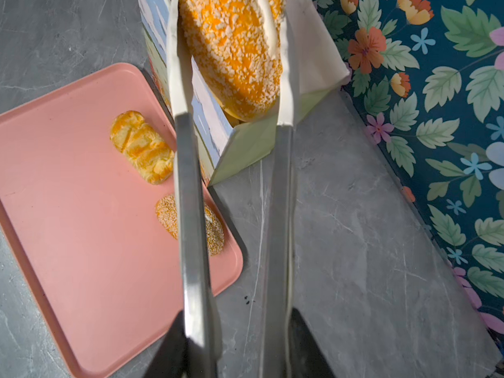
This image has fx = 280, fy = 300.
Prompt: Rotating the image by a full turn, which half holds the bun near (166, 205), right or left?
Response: Left

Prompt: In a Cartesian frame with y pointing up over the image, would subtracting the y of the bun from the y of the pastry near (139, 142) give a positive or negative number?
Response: Positive

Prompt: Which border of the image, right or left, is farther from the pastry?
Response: Right

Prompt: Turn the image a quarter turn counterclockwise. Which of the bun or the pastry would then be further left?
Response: The pastry

